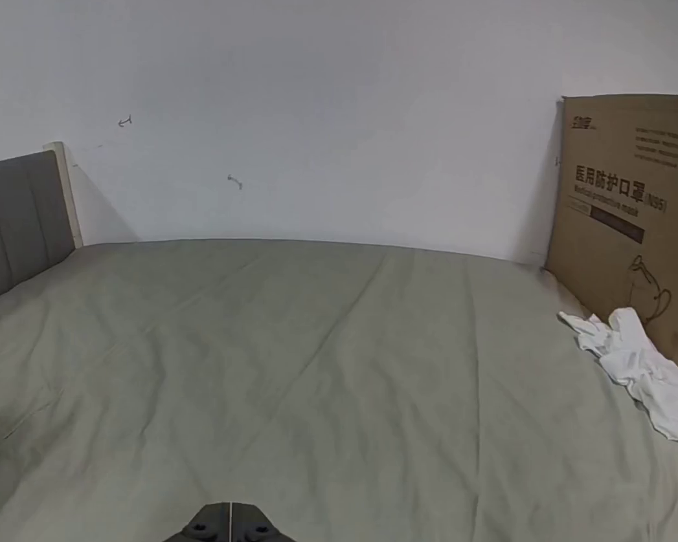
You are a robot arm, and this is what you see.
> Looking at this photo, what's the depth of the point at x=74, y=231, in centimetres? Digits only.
104.8
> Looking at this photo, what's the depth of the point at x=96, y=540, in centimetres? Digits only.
18.5
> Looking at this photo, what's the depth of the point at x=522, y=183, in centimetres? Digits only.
99.6
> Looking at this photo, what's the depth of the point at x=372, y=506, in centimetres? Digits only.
26.5
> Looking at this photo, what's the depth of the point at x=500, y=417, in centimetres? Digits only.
39.1
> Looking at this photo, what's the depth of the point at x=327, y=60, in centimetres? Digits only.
91.4
